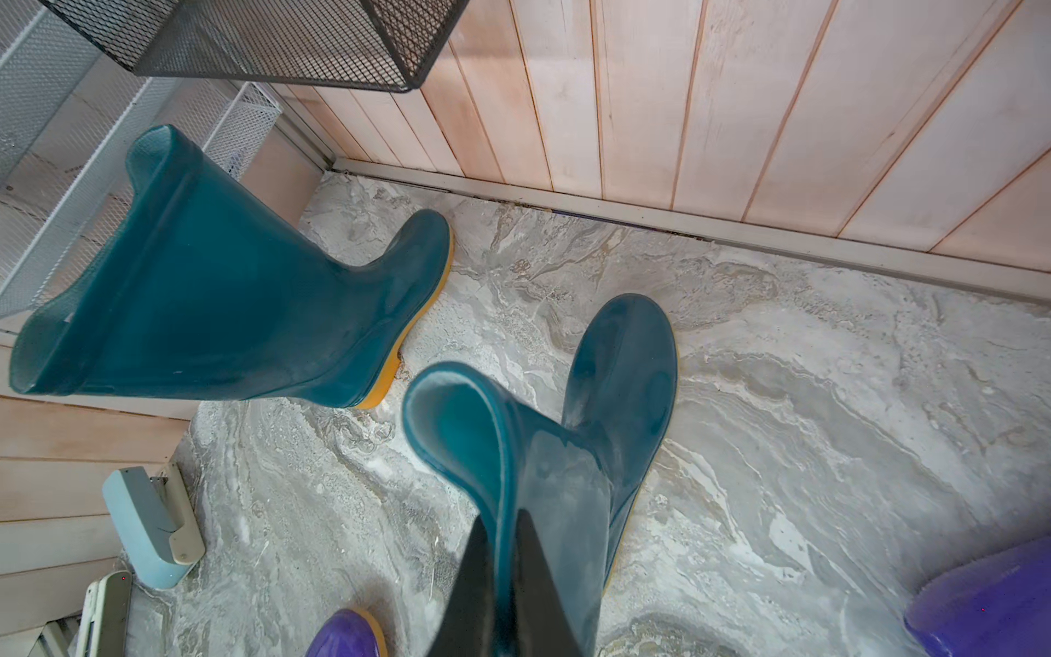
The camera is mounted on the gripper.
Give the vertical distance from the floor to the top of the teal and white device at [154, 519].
Approximately 2.6 inches
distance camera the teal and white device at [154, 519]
Approximately 16.8 inches
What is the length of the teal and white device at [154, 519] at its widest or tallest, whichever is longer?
Approximately 5.6 inches
